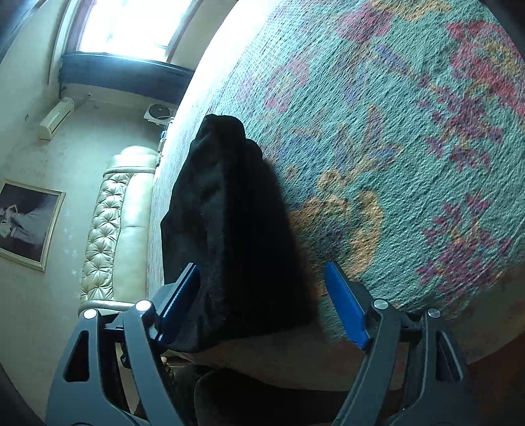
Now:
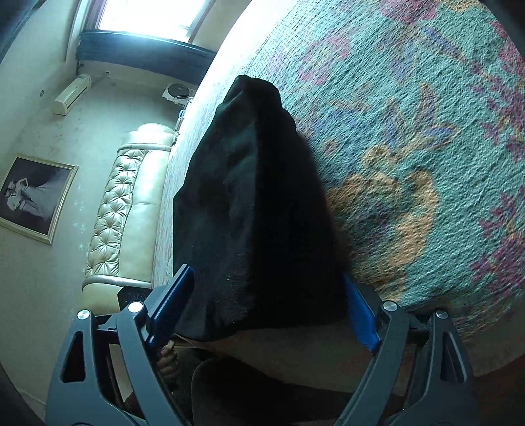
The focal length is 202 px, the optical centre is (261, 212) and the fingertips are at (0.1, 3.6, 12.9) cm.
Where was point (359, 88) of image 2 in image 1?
[315, 114]
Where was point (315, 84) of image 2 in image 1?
[278, 111]
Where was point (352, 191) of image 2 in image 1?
[311, 212]
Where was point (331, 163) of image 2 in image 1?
[292, 187]
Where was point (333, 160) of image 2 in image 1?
[294, 185]
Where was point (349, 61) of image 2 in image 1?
[308, 87]
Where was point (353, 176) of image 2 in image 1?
[311, 199]
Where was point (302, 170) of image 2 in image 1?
[268, 196]
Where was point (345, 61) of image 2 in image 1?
[304, 87]
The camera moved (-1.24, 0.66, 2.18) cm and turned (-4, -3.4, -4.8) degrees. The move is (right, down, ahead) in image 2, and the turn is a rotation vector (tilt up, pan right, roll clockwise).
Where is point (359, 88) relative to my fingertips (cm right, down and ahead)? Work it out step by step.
Match in image 1: (315, 114)
Lens distortion: too large to triangulate
Depth by eye ≈ 11.0 cm
Right of the camera ≈ 6.9 cm
Down from the camera ≈ -8.7 cm
From the fingertips = (right, down, depth) - fingertips = (6.9, -8.7, 11.0) - (0.1, 3.6, 12.9) = (6.8, -12.3, -1.9) cm
If I closed now, would that point be between the fingertips? no
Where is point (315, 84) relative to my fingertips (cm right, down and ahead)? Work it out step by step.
Match in image 1: (278, 111)
Lens distortion: too large to triangulate
Depth by eye ≈ 15.4 cm
Right of the camera ≈ 5.0 cm
Down from the camera ≈ -11.8 cm
From the fingertips = (right, down, depth) - fingertips = (5.0, -11.8, 15.4) - (0.1, 3.6, 12.9) = (4.9, -15.4, 2.5) cm
If I closed now, would that point be between the fingertips? no
